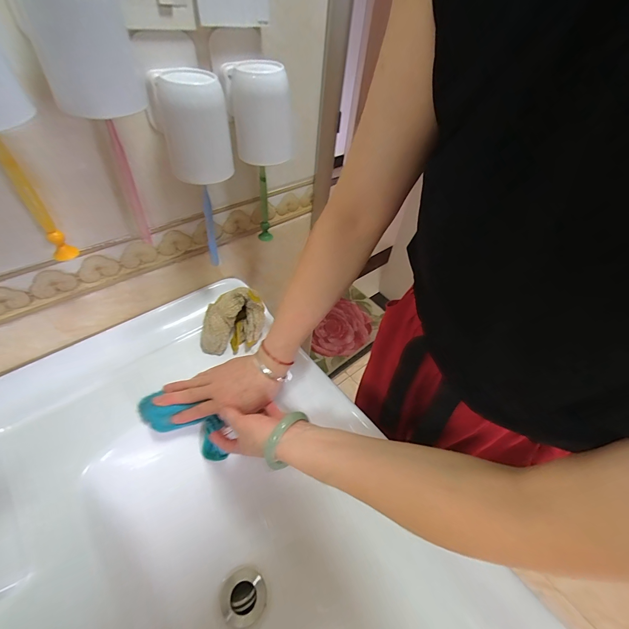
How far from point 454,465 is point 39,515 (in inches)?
17.71

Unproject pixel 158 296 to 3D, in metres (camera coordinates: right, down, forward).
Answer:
(-0.260, -0.030, 0.529)

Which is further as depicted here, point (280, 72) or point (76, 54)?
point (280, 72)

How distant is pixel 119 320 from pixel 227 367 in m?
0.206

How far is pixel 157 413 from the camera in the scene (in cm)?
43.9

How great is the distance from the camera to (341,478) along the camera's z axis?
0.295 meters

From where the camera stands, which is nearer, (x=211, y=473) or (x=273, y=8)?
(x=273, y=8)

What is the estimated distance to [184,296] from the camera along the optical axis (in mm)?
561

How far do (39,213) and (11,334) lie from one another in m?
0.183

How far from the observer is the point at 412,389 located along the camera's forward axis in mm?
483

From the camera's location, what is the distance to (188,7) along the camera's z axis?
12.85 inches

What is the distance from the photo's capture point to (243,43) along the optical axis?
0.379m

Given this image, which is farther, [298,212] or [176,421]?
[298,212]

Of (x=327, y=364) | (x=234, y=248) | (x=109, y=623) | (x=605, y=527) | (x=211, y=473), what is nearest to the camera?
(x=605, y=527)

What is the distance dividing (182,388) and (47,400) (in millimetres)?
183

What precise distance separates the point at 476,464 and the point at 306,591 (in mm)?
337

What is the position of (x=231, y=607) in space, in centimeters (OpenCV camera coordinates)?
(-10.9, 38.5, 41.7)

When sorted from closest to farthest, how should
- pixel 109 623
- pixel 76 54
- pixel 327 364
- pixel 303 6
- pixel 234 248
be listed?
pixel 76 54 < pixel 109 623 < pixel 303 6 < pixel 234 248 < pixel 327 364

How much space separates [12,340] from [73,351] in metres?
0.070

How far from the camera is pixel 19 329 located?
0.420m

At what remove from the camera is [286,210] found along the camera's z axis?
0.599 metres

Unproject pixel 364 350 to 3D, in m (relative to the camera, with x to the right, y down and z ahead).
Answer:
(0.235, 0.167, 1.475)

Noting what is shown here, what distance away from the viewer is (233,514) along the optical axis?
0.466 m
